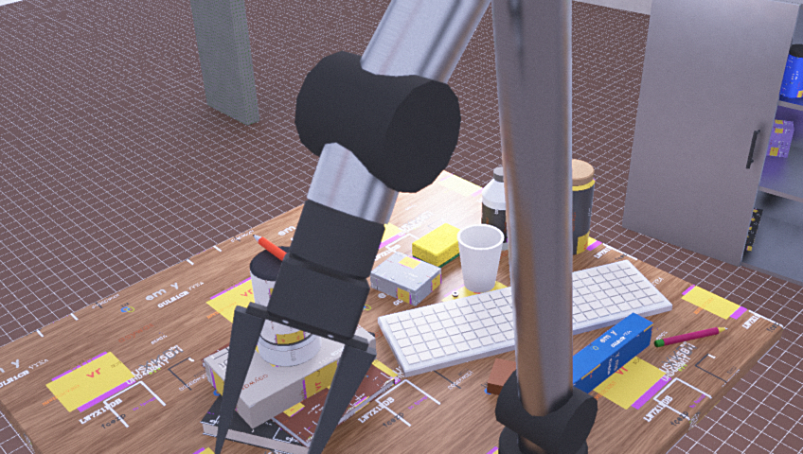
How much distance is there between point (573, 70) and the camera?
382.4 cm

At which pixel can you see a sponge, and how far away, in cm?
(437,246), 140.4 cm

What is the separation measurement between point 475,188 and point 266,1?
3.54m

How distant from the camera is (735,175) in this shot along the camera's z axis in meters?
2.38

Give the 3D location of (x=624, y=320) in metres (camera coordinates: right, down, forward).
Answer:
(0.322, 0.135, 1.210)

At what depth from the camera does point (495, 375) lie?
1155 millimetres

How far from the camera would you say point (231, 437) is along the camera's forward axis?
109.2cm

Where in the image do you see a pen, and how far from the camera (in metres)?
(688,337), 1.227 metres

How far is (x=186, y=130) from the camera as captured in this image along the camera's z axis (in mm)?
3401

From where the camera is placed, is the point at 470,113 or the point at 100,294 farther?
the point at 470,113

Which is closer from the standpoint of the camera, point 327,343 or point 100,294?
point 327,343

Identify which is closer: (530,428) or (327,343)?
(530,428)

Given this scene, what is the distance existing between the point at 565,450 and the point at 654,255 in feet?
5.62

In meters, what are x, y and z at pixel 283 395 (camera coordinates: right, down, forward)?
(-0.151, 0.217, 1.075)

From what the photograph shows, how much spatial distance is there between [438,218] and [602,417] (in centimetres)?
54.6

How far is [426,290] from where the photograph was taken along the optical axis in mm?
1335

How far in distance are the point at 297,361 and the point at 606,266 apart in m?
0.56

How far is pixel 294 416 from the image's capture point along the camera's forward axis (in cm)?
108.0

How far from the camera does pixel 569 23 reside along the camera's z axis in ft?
2.20
